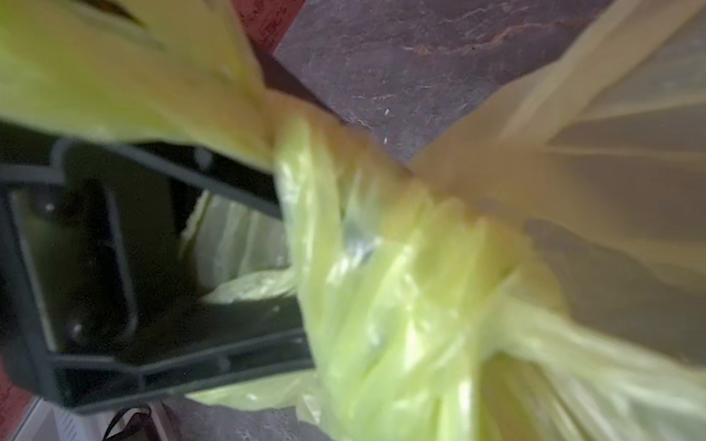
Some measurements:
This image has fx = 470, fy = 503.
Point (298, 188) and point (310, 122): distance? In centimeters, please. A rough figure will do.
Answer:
1
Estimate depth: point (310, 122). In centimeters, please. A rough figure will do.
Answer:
7
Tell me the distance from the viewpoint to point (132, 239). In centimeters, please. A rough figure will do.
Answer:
8
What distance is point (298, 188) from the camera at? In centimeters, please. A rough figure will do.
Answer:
7
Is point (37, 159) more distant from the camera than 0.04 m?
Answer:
Yes.
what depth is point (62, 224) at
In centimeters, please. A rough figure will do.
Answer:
7
